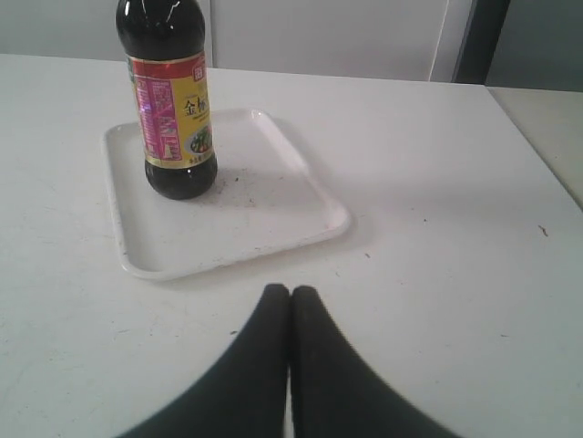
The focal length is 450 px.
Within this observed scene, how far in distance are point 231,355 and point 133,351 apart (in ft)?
0.773

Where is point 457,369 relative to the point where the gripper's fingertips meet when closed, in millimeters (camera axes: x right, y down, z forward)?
(108, 77, 172)

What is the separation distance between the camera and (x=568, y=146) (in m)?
0.556

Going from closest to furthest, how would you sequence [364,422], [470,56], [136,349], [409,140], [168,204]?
[364,422] → [136,349] → [168,204] → [409,140] → [470,56]

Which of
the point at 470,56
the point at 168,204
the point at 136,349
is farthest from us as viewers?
the point at 470,56

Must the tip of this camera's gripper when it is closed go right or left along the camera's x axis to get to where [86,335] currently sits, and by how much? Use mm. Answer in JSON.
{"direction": "left", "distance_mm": 134}

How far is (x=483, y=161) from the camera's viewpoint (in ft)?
1.658

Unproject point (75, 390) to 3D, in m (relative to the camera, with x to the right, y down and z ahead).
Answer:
(-0.127, 0.112, 0.267)

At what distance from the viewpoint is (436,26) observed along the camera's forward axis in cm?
103.3

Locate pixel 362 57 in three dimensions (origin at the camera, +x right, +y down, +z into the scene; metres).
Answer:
(0.173, -0.344, 1.090)

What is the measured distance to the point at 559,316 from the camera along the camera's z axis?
33.1 cm

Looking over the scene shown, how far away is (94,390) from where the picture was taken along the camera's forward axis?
0.268m

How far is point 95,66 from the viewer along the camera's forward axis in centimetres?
67.5

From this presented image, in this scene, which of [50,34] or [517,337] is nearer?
[517,337]

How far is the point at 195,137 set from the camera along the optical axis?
1.215 ft

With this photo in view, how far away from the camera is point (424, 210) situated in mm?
427

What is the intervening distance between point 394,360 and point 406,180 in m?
0.221

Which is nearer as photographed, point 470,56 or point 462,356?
point 462,356

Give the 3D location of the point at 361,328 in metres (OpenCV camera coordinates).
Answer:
(0.049, 0.089, 0.313)

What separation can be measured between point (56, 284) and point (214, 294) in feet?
0.377

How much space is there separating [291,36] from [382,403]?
3.562 feet

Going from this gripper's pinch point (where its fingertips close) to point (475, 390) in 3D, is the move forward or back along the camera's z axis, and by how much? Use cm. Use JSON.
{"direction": "forward", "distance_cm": 16.0}

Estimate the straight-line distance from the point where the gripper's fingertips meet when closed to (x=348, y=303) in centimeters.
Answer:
21.9

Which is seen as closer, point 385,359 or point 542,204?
point 385,359

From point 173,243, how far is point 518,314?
27.0 cm

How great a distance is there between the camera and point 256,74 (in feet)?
2.251

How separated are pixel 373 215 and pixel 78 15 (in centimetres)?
97.6
